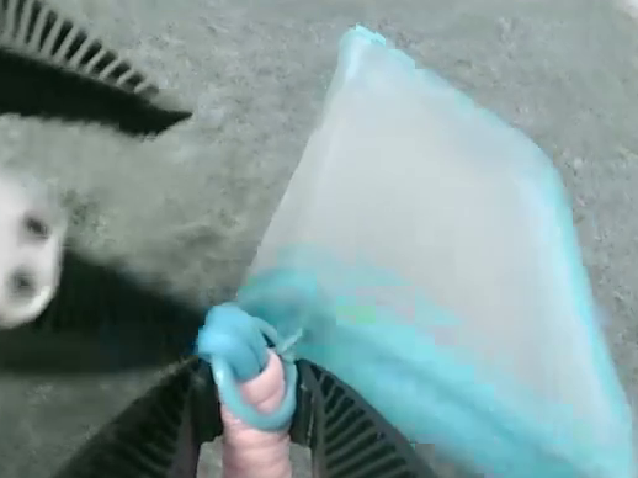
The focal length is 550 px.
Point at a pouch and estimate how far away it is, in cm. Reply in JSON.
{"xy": [439, 299], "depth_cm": 24.3}
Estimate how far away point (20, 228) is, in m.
0.10
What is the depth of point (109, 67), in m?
0.14
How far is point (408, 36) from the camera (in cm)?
32.7
